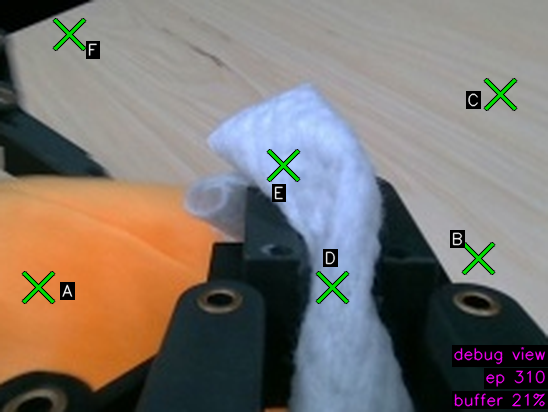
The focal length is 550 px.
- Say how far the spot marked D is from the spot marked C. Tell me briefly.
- About 0.28 metres apart.
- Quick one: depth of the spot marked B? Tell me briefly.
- 0.24 metres from the camera.
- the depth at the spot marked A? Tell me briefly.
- Roughly 0.10 metres from the viewpoint.
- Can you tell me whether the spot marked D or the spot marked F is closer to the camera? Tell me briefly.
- The spot marked D sits closer.
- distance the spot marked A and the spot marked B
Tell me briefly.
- 0.19 metres or so.
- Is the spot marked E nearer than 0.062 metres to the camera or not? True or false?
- False.
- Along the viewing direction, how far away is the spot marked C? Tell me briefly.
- Maybe 0.32 metres.
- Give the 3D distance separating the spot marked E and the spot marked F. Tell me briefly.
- approx 0.43 metres
